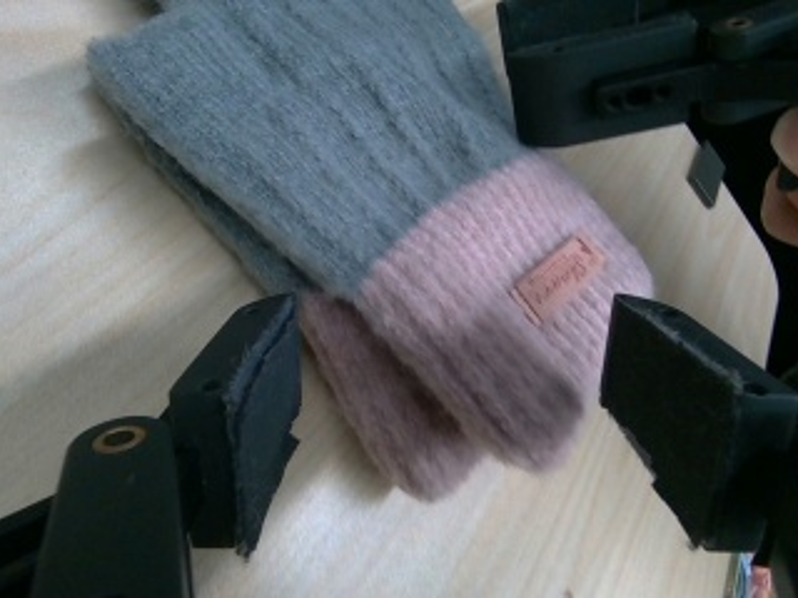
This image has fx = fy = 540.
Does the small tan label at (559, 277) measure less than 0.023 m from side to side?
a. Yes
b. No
a
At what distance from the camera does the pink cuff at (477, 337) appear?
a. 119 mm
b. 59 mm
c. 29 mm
a
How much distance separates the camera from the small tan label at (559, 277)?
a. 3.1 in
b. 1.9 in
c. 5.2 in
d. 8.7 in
c
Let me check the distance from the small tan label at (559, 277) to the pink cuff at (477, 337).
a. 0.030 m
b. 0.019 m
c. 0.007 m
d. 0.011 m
a
